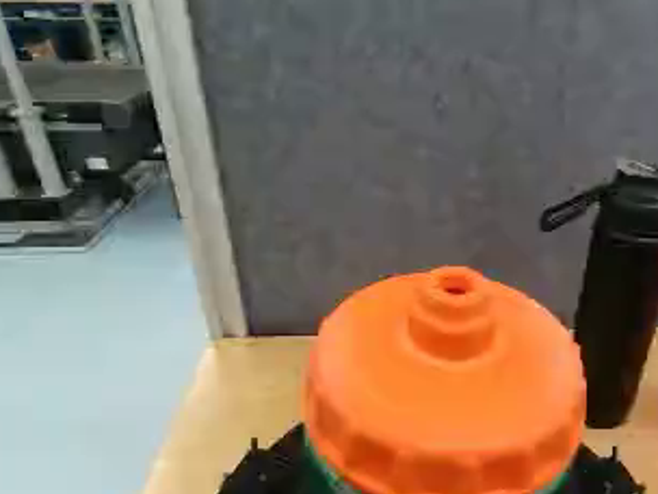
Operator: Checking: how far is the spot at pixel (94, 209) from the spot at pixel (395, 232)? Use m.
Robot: 2.64 m
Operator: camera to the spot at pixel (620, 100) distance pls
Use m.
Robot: 0.54 m
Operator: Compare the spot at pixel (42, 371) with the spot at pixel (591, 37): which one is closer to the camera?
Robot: the spot at pixel (591, 37)
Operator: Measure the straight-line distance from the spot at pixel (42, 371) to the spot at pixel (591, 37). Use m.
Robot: 1.87 m
